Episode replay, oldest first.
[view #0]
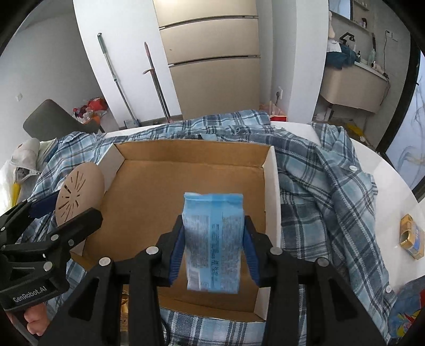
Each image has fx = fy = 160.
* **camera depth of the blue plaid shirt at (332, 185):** 14.6 cm.
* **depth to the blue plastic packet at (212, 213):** 10.5 cm.
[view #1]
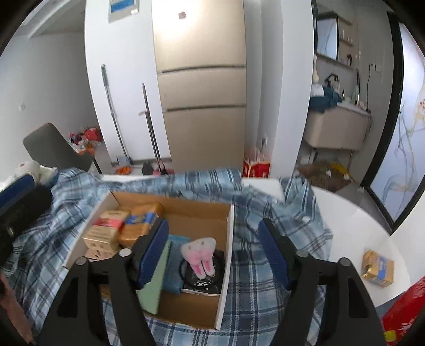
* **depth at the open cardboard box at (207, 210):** 26.5 cm.
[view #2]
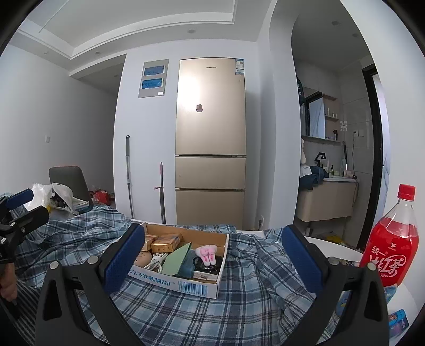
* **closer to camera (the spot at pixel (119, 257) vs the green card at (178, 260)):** The spot at pixel (119, 257).
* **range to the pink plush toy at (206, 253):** 29.9 cm.
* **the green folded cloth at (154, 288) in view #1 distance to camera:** 14.8 cm.
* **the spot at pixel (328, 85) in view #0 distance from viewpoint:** 85.4 cm.
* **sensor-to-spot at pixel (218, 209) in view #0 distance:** 10.7 cm.
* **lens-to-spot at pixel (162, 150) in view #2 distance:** 168.6 cm.
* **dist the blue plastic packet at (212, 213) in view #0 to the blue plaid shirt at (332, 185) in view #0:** 14.0 cm.
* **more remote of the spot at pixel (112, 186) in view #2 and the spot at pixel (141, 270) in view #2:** The spot at pixel (112, 186) in view #2.
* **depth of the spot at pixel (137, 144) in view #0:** 22.3 cm.
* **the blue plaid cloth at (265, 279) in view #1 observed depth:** 18.3 cm.
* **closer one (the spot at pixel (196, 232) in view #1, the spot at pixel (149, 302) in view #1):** The spot at pixel (149, 302) in view #1.
